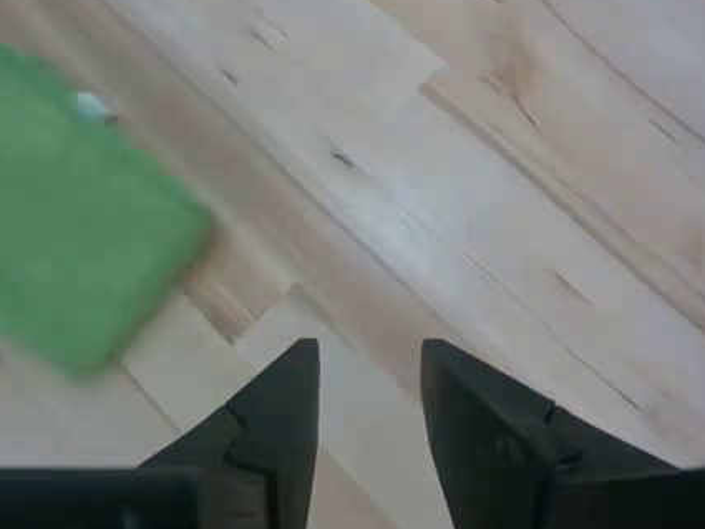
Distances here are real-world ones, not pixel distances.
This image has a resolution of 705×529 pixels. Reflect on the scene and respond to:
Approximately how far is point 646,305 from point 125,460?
248 millimetres

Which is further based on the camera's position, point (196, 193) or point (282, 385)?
point (196, 193)

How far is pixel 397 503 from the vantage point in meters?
0.237

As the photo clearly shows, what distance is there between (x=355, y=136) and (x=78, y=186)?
0.144 metres

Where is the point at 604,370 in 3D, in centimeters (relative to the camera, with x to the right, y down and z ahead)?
(11.1, 4.7, 24.5)

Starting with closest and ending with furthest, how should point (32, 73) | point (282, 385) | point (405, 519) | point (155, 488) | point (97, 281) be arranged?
point (155, 488) < point (282, 385) < point (405, 519) < point (97, 281) < point (32, 73)

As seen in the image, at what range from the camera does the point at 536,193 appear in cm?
26.3

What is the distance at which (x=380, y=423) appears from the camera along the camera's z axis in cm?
24.4

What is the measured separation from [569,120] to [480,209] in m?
0.064

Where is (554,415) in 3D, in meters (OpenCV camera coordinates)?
(0.027, 0.020, 0.074)

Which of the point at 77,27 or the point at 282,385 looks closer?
the point at 282,385

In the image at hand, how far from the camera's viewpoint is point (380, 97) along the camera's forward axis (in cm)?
27.5

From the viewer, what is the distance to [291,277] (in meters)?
0.258

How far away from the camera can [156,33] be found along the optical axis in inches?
11.32

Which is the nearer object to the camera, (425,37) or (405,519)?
(405,519)

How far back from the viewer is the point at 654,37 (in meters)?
0.276

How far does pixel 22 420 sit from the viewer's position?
0.816ft

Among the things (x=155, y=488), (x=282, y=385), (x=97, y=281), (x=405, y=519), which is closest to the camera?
(x=155, y=488)

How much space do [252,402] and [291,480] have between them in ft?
0.041

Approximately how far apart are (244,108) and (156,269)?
9.4cm

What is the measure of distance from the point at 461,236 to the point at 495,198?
25 millimetres

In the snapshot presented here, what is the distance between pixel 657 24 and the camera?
277mm

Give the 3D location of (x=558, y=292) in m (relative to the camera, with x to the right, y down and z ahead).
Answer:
(0.094, 0.013, 0.253)
